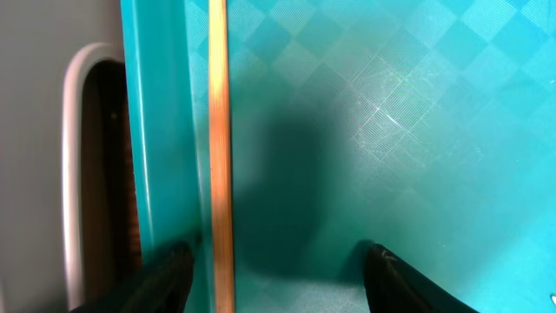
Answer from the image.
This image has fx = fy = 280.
Straight-line range from the fingertips to the teal tray near (x=392, y=103): 0.065 m.
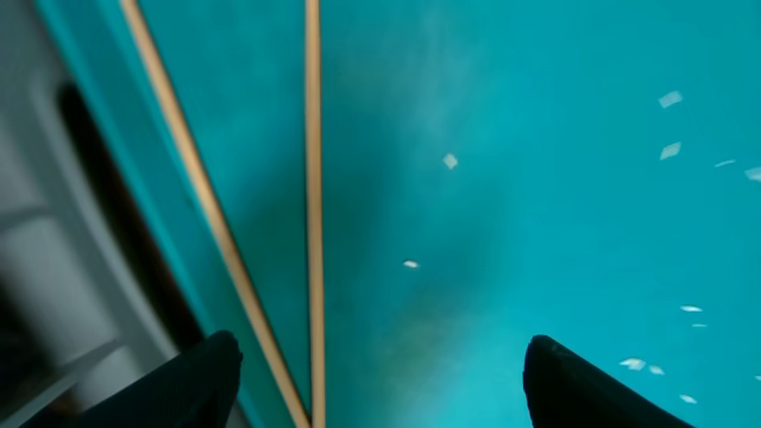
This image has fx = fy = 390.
Straight-line range from the fingertips to the teal tray near (x=536, y=142): 0.129 m.
